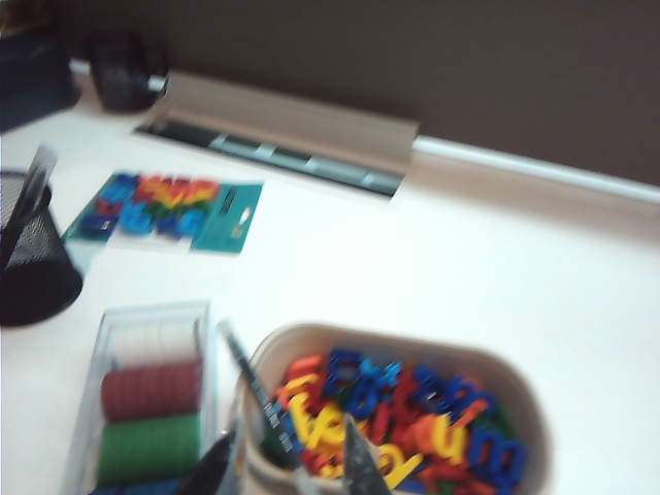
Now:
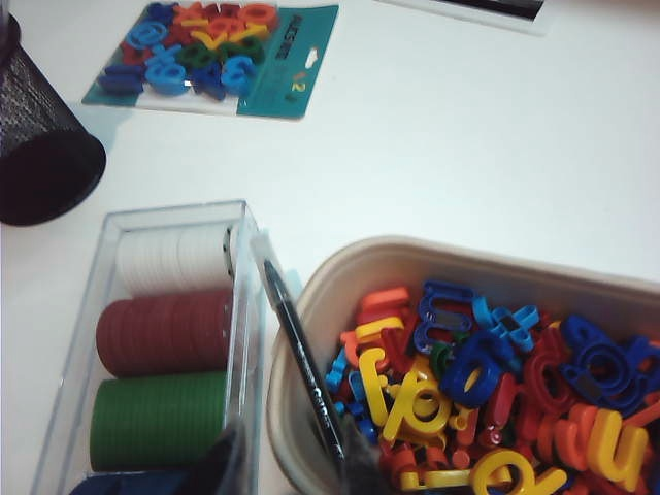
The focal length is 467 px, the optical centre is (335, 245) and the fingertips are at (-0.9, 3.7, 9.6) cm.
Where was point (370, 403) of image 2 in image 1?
[297, 430]
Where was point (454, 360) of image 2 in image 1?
[350, 395]
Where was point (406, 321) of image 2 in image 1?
[320, 375]
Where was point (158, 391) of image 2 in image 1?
[150, 427]
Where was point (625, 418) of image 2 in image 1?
[452, 423]
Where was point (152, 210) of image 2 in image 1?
[139, 309]
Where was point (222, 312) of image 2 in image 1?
[194, 375]
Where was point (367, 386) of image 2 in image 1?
[295, 420]
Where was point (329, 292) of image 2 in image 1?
[268, 358]
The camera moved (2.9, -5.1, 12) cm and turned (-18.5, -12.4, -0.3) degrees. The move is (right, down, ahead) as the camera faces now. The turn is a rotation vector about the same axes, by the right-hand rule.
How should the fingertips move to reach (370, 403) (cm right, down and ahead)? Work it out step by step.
Match in image 1: (297, 430)
Lens distortion: small
Corrected for the turn = (297, 430) rotated by (18.5, 12.4, 0.3) degrees = (398, 270)
Disparity in y = 270 − 403 = -133 px
Pixels from centre = 270 − 245 = 25 px
Depth = (focal length × move down − pixels from centre × move ahead) ÷ disparity = (467 × (-5.1) − 25 × 12) ÷ (-133) = (-2381.7 − 300) ÷ (-133) = -2681.7 ÷ (-133) = 20.2 cm
Right of the camera = (x − centre x) × depth ÷ focal length = (370 − 335) × 20.2 ÷ 467 = 1.5 cm
Down from the camera = (y − centre y) × depth ÷ focal length = (403 − 245) × 20.2 ÷ 467 = 6.8 cm
Offset = (right, down, depth) − fingertips = (1.5, 6.8, 20.2) − (-0.9, 3.7, 9.6) = (2.4, 3.1, 10.6) cm
Would closing now pinch that exact spot? no
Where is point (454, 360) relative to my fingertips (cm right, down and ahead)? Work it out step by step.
Match in image 1: (350, 395)
Lens distortion: small
Corrected for the turn = (350, 395) rotated by (18.5, 12.4, 0.3) degrees = (451, 241)
Disparity in y = 241 − 360 = -119 px
Pixels from centre = 241 − 245 = -4 px
Depth = (focal length × move down − pixels from centre × move ahead) ÷ disparity = (467 × (-5.1) − (-4) × 12) ÷ (-119) = (-2381.7 − (-48)) ÷ (-119) = -2333.7 ÷ (-119) = 19.6 cm
Right of the camera = (x − centre x) × depth ÷ focal length = (454 − 335) × 19.6 ÷ 467 = 5.0 cm
Down from the camera = (y − centre y) × depth ÷ focal length = (360 − 245) × 19.6 ÷ 467 = 4.8 cm
Offset = (right, down, depth) − fingertips = (5.0, 4.8, 19.6) − (-0.9, 3.7, 9.6) = (5.9, 1.1, 10.0) cm
Would closing now pinch that exact spot? no
